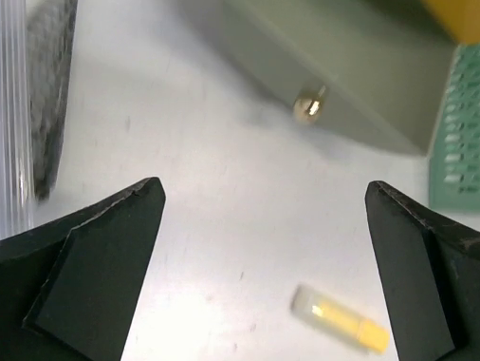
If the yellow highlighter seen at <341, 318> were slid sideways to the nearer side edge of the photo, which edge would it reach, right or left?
right
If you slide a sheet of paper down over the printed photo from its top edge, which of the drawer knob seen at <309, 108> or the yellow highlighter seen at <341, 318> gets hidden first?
the drawer knob
